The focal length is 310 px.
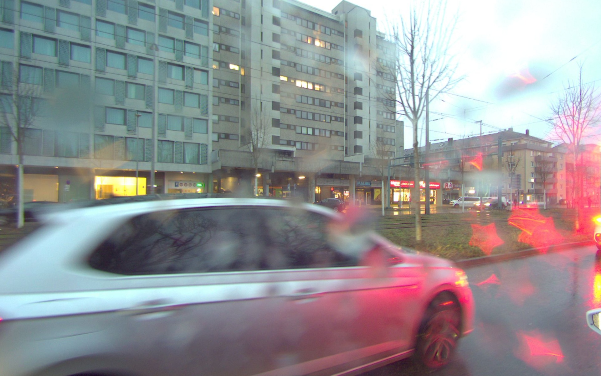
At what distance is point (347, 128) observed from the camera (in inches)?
2443

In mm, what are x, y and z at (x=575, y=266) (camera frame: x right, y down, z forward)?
(7502, 2020, 8481)

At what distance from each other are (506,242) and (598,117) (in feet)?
29.8

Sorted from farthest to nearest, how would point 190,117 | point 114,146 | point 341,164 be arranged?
1. point 341,164
2. point 190,117
3. point 114,146

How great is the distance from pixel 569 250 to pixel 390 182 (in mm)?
44441

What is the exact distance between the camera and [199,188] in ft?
133

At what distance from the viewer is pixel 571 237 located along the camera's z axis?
9866mm

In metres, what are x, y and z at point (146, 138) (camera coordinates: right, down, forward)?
(-16.93, -5.38, 33.41)

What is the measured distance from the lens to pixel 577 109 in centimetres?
1286

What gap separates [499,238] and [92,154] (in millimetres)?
34777

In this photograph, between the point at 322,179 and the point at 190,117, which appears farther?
the point at 322,179

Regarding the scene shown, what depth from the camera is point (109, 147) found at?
31794 mm

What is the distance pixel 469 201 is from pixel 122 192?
5163cm

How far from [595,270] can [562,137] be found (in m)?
7.37

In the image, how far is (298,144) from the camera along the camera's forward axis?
187ft

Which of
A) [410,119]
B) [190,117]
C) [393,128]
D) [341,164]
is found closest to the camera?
[410,119]

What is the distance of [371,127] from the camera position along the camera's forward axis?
204ft

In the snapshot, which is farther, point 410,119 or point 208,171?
point 208,171

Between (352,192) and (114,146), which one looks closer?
(114,146)

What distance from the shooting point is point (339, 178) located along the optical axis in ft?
154

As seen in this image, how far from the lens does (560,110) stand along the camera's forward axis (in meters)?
13.5

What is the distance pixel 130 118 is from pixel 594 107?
3637 cm

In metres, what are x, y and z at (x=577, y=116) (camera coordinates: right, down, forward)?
(11.52, -2.97, 12.94)
